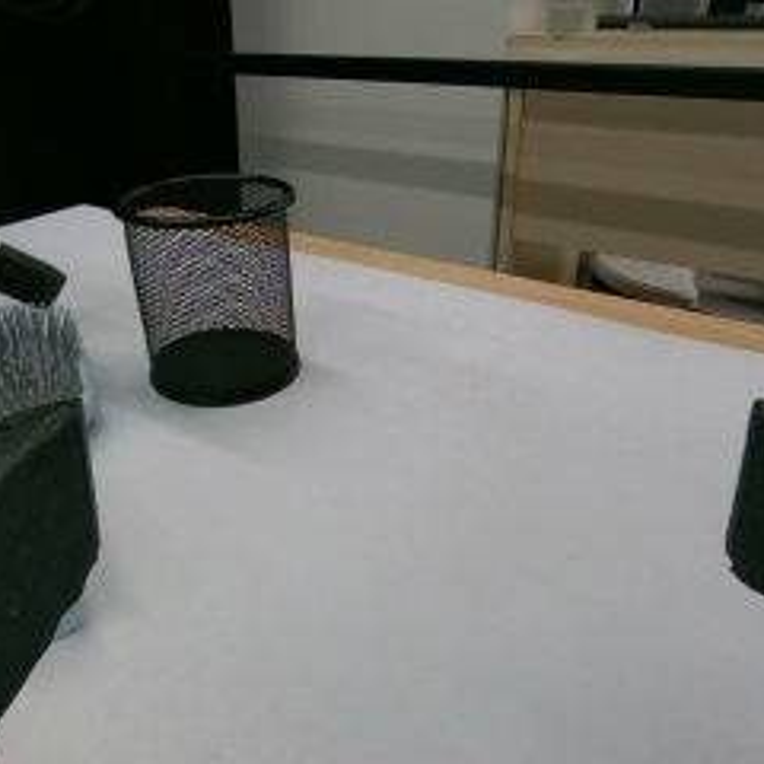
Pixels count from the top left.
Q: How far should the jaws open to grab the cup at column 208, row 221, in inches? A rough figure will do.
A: 3 in.
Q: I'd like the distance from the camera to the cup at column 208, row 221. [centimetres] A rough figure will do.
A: 30 cm.
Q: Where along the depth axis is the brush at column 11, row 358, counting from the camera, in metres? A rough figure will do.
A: 0.33 m.
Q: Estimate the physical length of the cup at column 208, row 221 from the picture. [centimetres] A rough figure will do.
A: 13 cm.
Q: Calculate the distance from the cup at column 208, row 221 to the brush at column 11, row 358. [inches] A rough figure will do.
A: 5 in.
